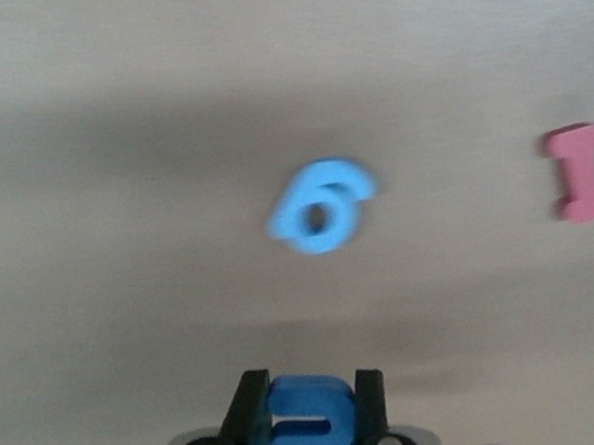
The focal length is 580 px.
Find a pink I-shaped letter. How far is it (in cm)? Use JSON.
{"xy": [572, 144], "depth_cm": 17.3}
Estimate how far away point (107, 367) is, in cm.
19.6
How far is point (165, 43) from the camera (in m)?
0.171
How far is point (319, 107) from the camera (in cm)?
17.6
